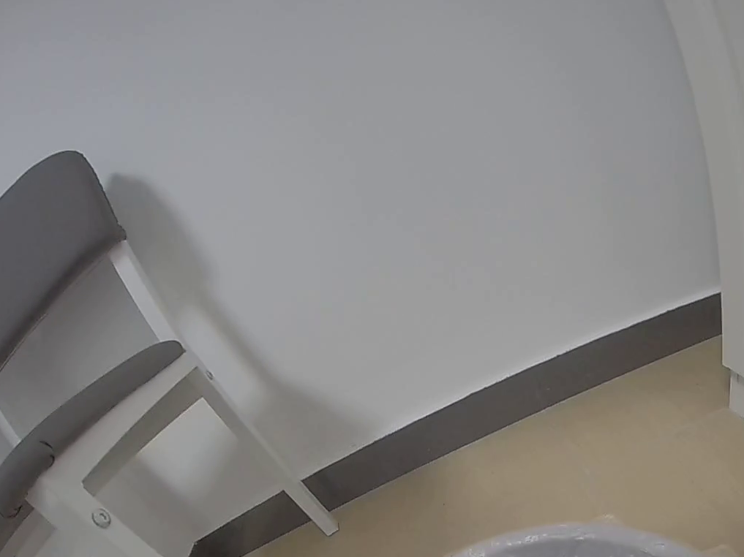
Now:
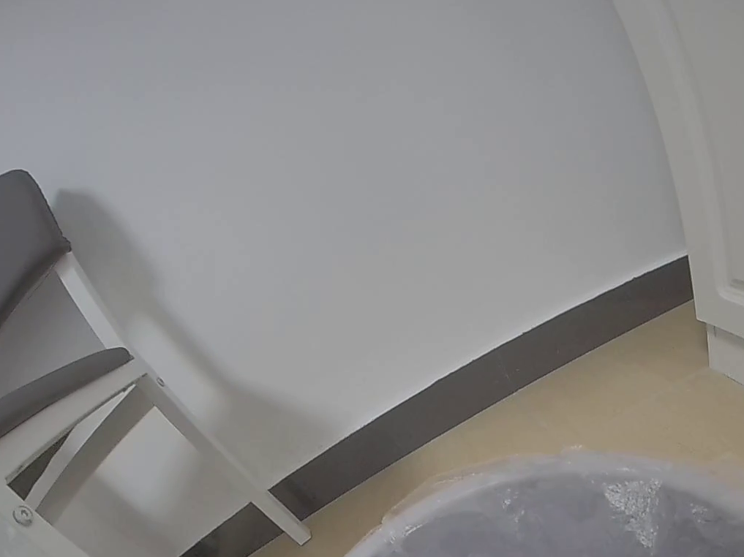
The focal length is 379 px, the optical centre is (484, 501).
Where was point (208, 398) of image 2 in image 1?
[252, 390]
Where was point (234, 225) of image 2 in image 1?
[289, 229]
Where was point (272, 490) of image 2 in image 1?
[305, 481]
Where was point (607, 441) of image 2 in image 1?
[626, 470]
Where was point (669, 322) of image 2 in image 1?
[696, 355]
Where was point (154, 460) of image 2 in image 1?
[192, 442]
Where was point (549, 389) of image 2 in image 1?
[575, 410]
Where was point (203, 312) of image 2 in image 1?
[253, 309]
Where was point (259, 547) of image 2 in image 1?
[285, 531]
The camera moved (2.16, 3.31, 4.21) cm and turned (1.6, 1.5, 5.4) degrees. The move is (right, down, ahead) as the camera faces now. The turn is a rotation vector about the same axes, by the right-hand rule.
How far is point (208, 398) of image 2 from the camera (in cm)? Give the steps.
Match in image 1: (252, 390)
Lens distortion: too large to triangulate
Estimated depth ≈ 51.5 cm
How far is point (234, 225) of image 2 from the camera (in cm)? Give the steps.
Match in image 1: (289, 229)
Lens distortion: too large to triangulate
Estimated depth ≈ 38.6 cm
